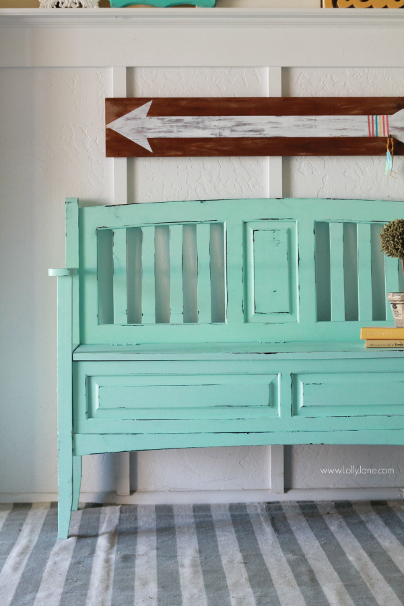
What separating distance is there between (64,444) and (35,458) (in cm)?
48

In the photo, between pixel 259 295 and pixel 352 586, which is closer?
pixel 352 586

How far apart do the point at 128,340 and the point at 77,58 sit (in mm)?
1148

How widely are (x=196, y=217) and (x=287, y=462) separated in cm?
109

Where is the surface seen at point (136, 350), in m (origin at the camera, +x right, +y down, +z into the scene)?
(-0.23, 0.17, 1.63)

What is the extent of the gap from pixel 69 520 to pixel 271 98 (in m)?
1.76

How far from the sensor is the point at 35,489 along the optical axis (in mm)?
1958

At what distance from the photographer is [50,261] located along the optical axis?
1.94 metres

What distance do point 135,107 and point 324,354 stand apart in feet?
3.96

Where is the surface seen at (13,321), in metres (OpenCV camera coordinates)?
(-0.78, 0.08, 1.94)

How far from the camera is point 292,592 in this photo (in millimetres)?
1363

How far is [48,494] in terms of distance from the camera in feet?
6.41

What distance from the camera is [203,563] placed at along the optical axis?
4.94 feet

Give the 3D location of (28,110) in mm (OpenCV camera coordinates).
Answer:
(-704, -784, 1908)

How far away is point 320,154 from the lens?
1.91 meters

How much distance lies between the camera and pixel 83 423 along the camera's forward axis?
5.22ft

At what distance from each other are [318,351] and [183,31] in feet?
4.47

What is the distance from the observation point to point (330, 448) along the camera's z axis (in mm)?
1981

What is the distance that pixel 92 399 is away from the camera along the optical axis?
160 cm

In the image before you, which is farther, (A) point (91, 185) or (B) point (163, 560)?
(A) point (91, 185)
